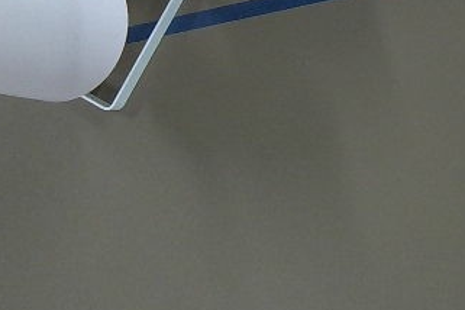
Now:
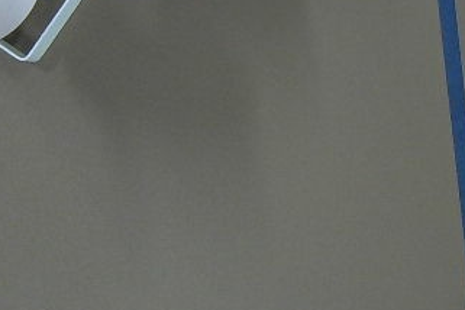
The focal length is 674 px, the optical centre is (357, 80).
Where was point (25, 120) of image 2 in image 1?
[115, 168]
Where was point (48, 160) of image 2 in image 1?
[141, 205]
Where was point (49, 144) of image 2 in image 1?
[141, 189]
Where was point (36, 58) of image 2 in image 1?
[120, 106]
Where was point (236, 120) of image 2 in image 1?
[321, 150]
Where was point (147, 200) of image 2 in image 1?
[240, 237]
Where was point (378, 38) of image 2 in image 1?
[456, 53]
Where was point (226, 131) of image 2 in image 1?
[312, 161]
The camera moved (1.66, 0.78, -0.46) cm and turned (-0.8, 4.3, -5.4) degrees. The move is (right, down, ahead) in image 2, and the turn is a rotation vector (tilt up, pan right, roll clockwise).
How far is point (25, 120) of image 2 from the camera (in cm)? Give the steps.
In image 1: (115, 168)
Lens distortion: small
With the camera's turn undone = (115, 168) rotated by (0.8, -4.3, 5.4) degrees = (50, 135)
Disparity in x = 50 - 25 = 25 px
Pixels from centre = 50 - 357 = -307 px
Depth = (focal length * move right - pixels from centre * move ahead) / disparity = (674 * 1.66 - (-307) * (-0.46)) / 25 = (1118.84 - 141.22) / 25 = 977.62 / 25 = 39.1 cm
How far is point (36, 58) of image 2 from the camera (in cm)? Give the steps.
In image 1: (120, 106)
Lens distortion: small
With the camera's turn undone = (120, 106) rotated by (0.8, -4.3, 5.4) degrees = (61, 72)
Disparity in x = 61 - 36 = 25 px
Pixels from centre = 61 - 357 = -296 px
Depth = (focal length * move right - pixels from centre * move ahead) / disparity = (674 * 1.66 - (-296) * (-0.46)) / 25 = (1118.84 - 136.16) / 25 = 982.68 / 25 = 39.3 cm
